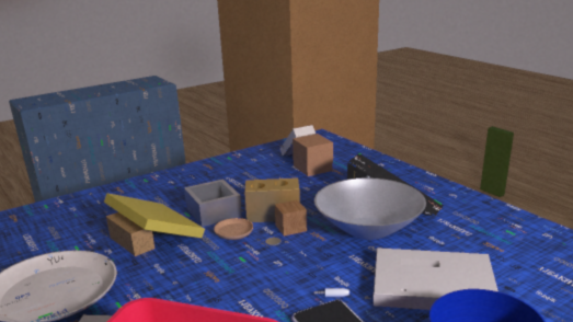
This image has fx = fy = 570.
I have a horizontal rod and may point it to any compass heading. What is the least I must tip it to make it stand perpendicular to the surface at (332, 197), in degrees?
43°
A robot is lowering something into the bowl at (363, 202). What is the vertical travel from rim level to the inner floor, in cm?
4.6 centimeters
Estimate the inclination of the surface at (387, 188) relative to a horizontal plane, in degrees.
50°
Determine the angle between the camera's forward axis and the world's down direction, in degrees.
69°
